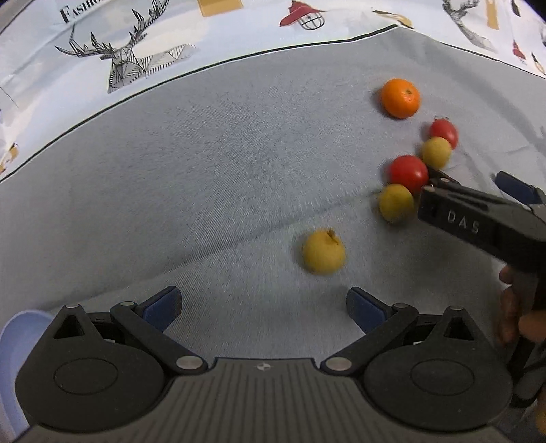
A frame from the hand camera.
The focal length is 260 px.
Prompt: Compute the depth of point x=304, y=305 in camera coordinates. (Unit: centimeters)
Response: ~14.9 centimeters.

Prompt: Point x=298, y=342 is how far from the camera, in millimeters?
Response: ~142 millimeters.

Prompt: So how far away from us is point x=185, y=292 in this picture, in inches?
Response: ~6.2 inches.

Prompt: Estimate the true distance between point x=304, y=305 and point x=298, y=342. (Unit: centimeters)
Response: ~2.3 centimeters.

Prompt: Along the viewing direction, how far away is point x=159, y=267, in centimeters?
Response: ~16.3 centimeters.

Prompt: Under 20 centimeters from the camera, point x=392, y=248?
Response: Yes.

